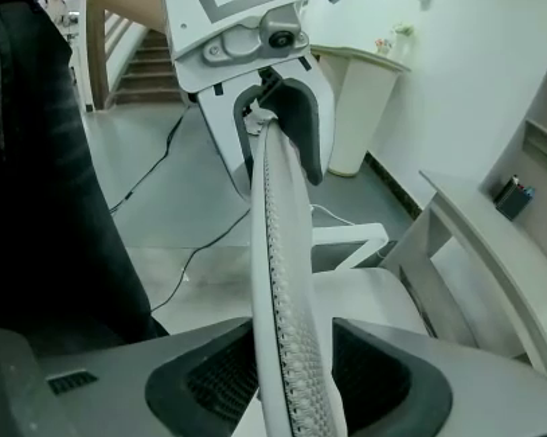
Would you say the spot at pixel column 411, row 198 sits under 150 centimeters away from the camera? yes
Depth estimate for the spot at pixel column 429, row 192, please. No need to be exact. 93 centimeters
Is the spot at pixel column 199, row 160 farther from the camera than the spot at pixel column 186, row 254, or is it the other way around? the spot at pixel column 199, row 160
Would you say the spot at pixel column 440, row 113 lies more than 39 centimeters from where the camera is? yes
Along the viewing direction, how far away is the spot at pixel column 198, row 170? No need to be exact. 110 centimeters
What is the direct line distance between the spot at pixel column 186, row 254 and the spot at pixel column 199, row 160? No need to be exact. 64 centimeters
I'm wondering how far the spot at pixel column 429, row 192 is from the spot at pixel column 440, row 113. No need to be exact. 45 centimeters
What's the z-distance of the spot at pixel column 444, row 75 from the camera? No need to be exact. 73 centimeters
